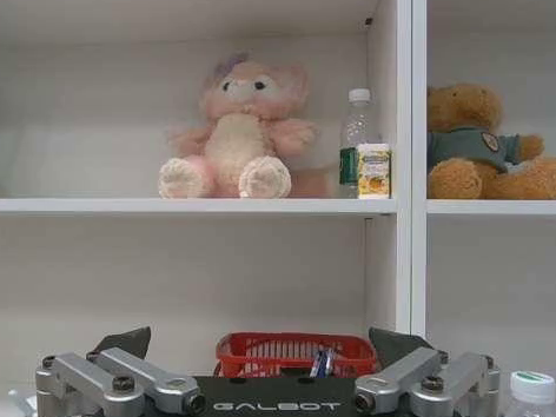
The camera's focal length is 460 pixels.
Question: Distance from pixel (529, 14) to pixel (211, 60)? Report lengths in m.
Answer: 0.550

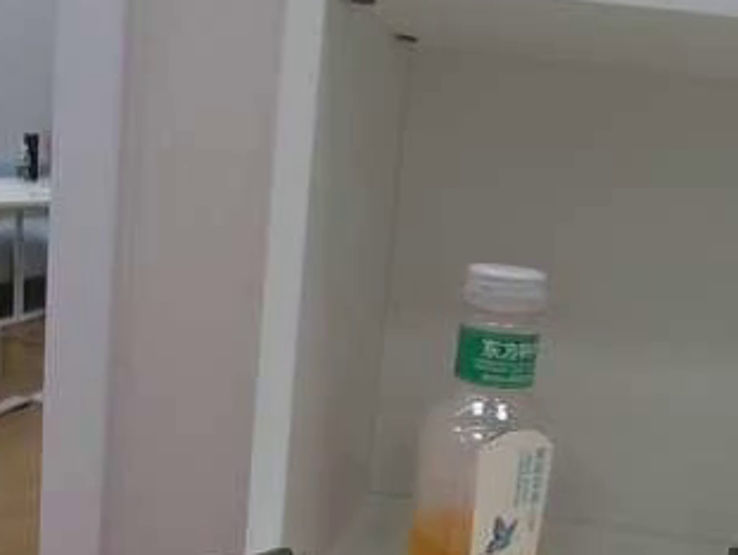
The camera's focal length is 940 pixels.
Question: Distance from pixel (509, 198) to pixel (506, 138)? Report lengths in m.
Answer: 0.041

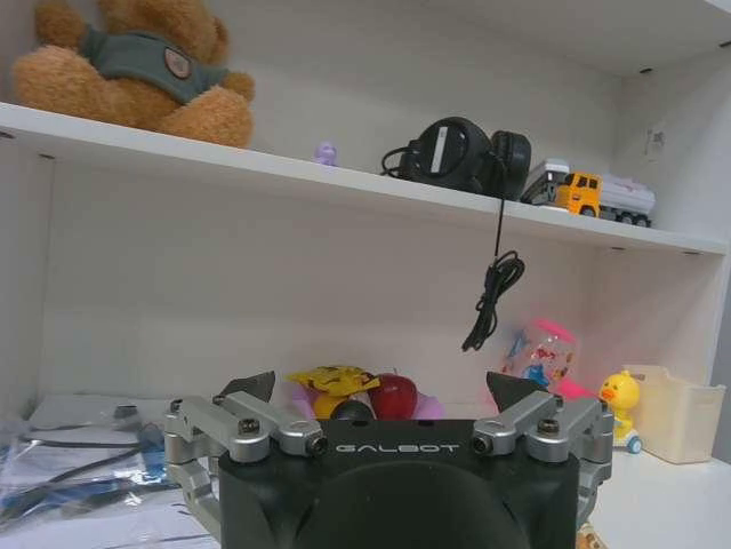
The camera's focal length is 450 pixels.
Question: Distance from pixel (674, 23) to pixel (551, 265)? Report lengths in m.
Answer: 0.432

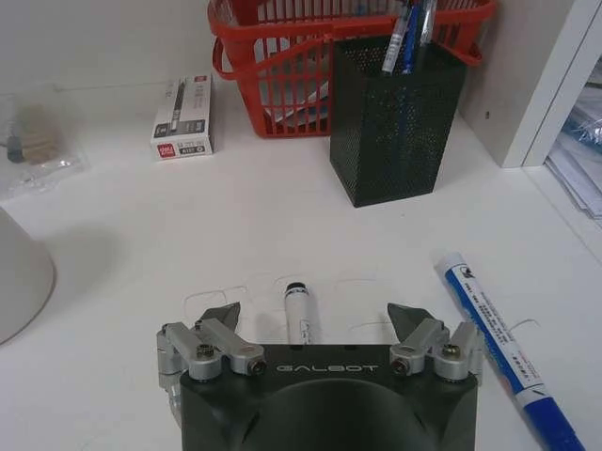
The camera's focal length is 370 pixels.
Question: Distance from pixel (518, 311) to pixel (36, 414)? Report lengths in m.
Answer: 0.292

